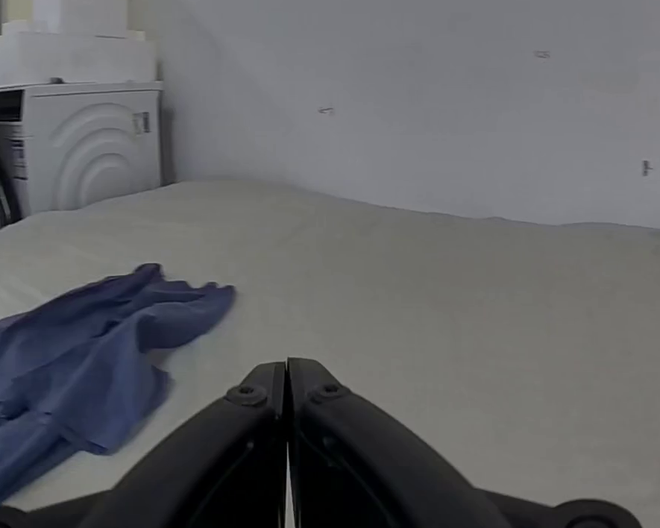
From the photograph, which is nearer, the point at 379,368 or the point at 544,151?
the point at 379,368

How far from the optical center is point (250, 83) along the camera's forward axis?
51.69 inches

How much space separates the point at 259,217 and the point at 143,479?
95.5 centimetres

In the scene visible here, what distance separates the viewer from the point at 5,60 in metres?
0.83

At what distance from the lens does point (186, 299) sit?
1.959ft

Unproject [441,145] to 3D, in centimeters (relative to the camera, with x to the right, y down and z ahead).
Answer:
(32.7, -33.5, 116.9)

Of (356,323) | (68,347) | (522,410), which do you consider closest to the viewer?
(522,410)

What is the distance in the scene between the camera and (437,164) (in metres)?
1.19

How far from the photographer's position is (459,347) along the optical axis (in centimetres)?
53.7

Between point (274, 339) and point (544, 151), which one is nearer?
point (274, 339)

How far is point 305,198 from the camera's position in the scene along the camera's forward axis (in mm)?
1207

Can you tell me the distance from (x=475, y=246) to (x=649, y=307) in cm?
38.7

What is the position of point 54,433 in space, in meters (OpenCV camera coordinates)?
(-0.246, 0.170, 0.323)

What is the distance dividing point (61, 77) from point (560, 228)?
143.0 cm

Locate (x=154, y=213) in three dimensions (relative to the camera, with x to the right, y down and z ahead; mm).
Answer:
(-423, -112, 958)

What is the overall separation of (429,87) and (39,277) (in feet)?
3.53

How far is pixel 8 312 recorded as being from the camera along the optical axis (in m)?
0.50

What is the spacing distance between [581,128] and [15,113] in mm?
1540

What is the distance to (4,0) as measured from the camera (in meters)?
1.24

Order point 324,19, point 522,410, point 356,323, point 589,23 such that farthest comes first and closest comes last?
point 324,19 → point 589,23 → point 356,323 → point 522,410

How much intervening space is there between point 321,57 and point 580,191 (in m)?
0.88

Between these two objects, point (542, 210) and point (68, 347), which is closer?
point (68, 347)

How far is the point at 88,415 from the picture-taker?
13.78 inches
